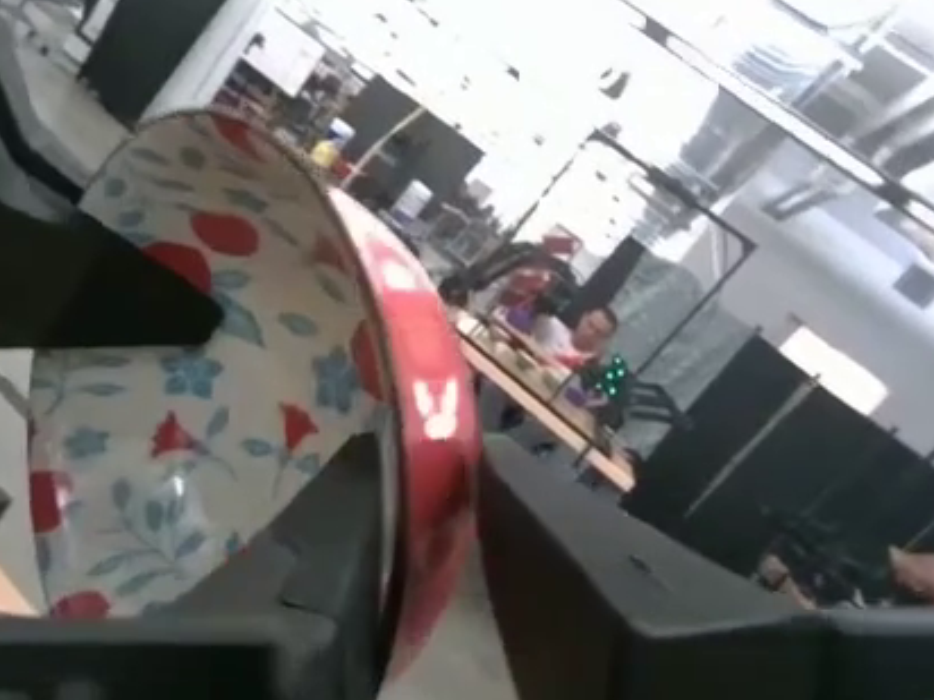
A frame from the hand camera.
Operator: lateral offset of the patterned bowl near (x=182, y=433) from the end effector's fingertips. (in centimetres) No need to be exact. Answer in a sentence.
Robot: I need to move sideways to line up with the patterned bowl near (x=182, y=433), and the move is 5 cm left.
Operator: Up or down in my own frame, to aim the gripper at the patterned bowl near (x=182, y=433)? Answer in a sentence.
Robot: For pointing at the patterned bowl near (x=182, y=433), the required vertical shift in the gripper's own frame is down.
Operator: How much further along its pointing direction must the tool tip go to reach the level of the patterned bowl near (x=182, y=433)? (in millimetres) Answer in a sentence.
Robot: The remaining forward travel before the fingers are even with the patterned bowl near (x=182, y=433) is 62 mm.
